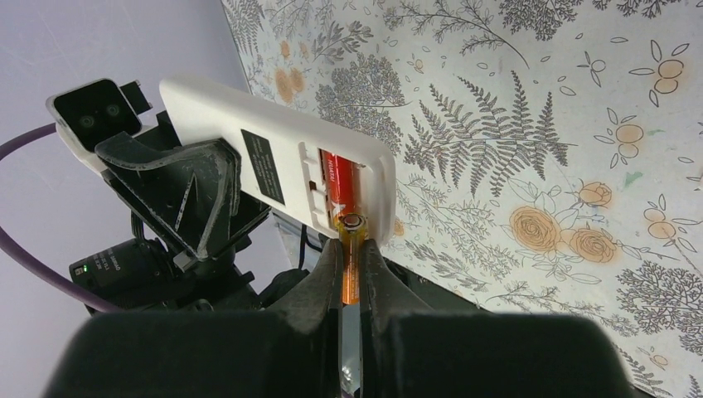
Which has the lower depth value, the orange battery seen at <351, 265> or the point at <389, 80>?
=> Looks like the orange battery seen at <351, 265>.
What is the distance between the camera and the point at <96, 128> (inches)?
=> The camera is 9.7 inches from the point at <96, 128>.
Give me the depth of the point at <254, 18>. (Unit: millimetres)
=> 468 millimetres, roughly.
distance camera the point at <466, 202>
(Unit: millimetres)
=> 317 millimetres, roughly.
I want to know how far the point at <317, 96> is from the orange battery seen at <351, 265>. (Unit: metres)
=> approx 0.355 metres
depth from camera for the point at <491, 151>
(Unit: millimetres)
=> Roughly 274 millimetres from the viewpoint.
